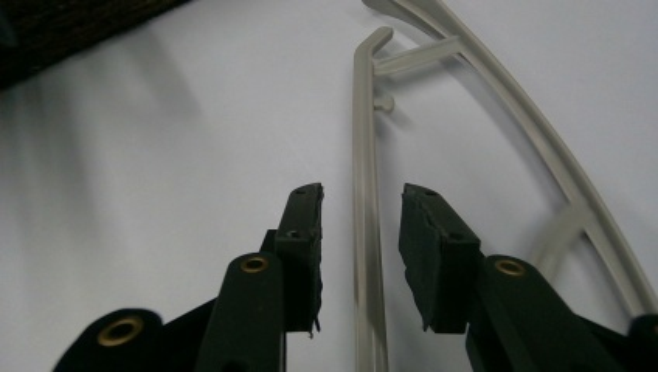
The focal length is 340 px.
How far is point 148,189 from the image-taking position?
0.628 feet

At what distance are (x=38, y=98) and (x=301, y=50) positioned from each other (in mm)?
198

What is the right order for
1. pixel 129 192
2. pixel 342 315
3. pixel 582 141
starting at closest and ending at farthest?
pixel 342 315
pixel 582 141
pixel 129 192

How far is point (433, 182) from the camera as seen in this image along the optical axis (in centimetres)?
16.7

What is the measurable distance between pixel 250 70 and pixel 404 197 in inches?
6.63

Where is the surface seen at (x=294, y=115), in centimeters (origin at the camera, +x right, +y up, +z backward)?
(-2.0, 4.2, -20.1)

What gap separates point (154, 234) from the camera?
0.579ft

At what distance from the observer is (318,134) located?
0.192 meters

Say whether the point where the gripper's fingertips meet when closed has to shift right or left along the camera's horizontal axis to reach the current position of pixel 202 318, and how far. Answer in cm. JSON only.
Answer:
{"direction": "left", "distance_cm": 3.4}

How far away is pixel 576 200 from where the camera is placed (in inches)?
5.93

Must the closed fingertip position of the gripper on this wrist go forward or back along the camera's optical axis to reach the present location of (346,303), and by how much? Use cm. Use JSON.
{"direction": "forward", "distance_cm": 3.0}

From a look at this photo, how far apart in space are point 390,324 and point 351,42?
0.581ft

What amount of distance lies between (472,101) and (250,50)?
15.2 cm

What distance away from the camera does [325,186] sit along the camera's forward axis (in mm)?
175

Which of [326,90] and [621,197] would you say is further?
[326,90]

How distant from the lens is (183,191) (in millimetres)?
187

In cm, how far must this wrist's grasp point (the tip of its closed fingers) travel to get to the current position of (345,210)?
5.4

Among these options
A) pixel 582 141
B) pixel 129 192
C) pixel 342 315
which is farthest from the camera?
pixel 129 192

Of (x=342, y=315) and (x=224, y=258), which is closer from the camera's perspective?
(x=342, y=315)

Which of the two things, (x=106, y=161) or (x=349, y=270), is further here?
(x=106, y=161)

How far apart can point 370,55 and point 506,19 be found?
0.091 metres

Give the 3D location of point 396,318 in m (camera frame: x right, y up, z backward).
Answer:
(0.026, -0.051, -0.129)

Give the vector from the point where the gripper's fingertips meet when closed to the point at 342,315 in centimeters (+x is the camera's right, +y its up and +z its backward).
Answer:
(-0.3, -4.8, -2.9)

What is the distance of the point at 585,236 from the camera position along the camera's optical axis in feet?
0.478

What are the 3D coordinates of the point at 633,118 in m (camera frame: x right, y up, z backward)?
(0.151, 0.033, -0.166)

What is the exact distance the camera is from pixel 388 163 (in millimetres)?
176

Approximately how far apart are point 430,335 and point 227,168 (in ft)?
0.434
